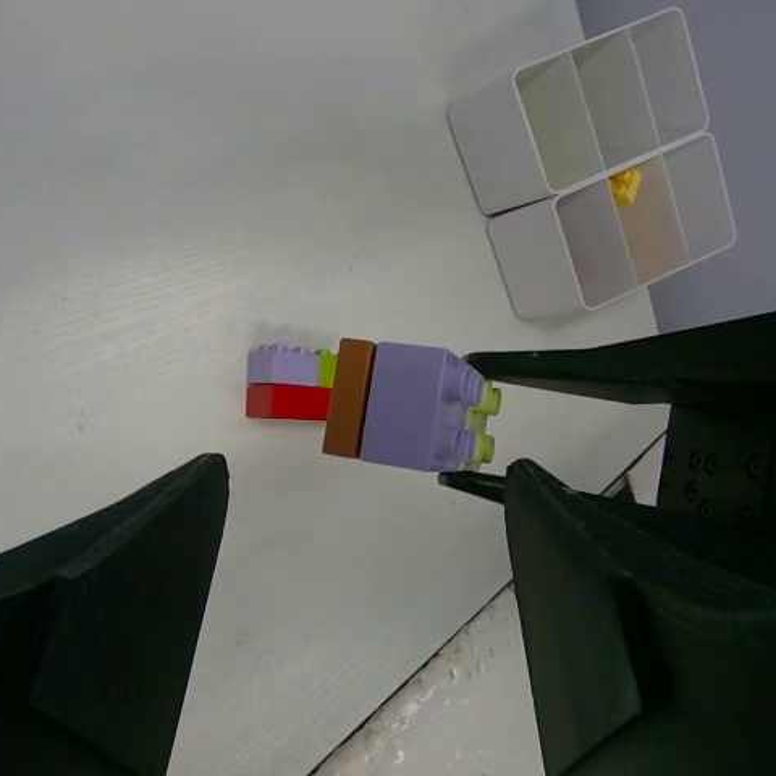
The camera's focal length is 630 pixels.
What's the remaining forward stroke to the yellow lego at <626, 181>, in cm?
About 36.4 centimetres along the axis.
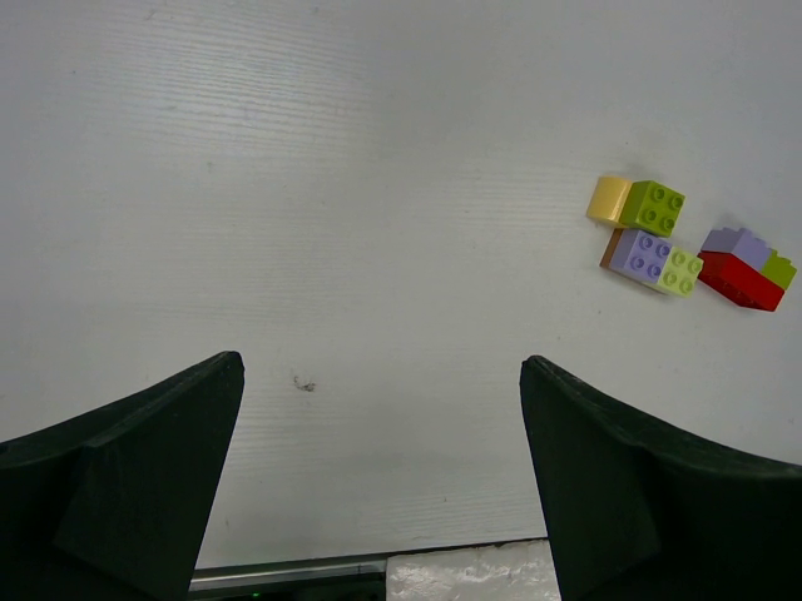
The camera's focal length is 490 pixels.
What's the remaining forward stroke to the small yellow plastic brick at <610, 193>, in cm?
About 21.1 centimetres along the axis.
